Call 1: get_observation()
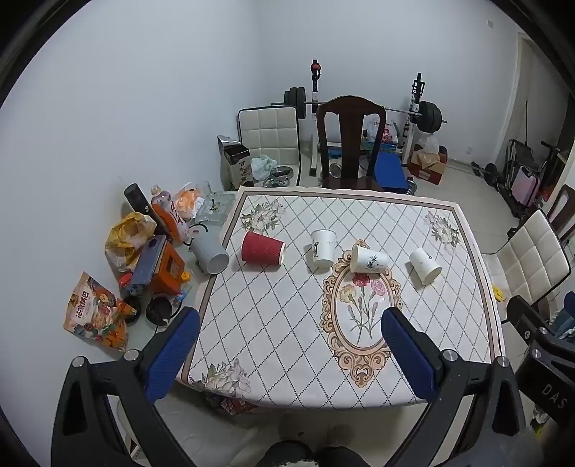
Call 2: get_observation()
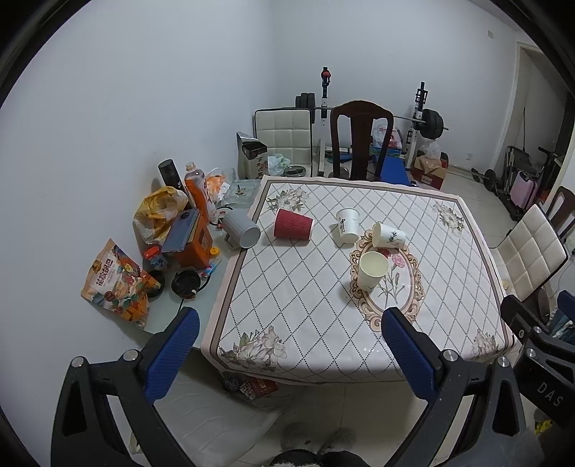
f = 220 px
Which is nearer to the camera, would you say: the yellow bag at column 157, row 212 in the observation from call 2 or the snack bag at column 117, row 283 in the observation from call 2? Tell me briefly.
The snack bag, by the look of it.

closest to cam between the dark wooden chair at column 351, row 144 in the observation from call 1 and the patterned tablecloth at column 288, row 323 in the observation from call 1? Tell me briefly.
Looks like the patterned tablecloth.

